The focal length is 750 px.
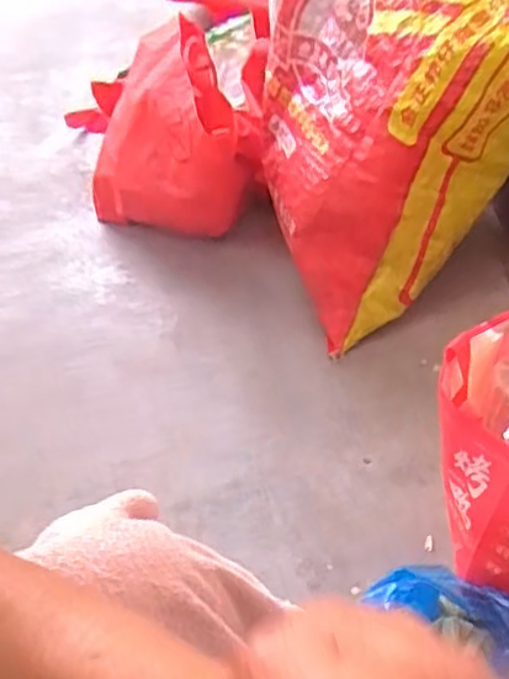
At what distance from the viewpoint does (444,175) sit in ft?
3.39

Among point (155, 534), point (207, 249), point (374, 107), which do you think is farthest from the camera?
point (207, 249)

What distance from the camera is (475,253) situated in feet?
3.82

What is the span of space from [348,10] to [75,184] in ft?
2.09

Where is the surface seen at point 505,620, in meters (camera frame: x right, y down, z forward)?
(0.270, 0.300, 0.738)

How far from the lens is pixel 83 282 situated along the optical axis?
133.6 cm

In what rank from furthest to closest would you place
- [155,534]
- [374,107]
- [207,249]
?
[207,249], [374,107], [155,534]

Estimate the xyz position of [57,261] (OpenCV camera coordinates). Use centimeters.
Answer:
(-31.4, -11.2, 135.8)

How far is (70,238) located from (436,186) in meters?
0.69

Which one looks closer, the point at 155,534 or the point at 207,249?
the point at 155,534

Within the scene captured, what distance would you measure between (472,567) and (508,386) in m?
0.20

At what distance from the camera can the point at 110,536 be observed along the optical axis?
401 millimetres

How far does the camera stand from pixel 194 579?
393 millimetres

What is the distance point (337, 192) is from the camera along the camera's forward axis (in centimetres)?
109.8

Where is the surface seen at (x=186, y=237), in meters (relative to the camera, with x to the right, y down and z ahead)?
(-0.109, -0.164, 1.412)

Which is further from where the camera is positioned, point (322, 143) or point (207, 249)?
point (207, 249)

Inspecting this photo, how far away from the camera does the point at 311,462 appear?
96.6 cm

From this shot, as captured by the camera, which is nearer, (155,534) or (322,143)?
(155,534)

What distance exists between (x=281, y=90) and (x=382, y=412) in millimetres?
524

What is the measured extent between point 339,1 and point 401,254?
13.76 inches

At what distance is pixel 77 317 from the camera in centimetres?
127.8

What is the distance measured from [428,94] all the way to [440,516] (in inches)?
20.33

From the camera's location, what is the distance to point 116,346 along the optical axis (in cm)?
120.0
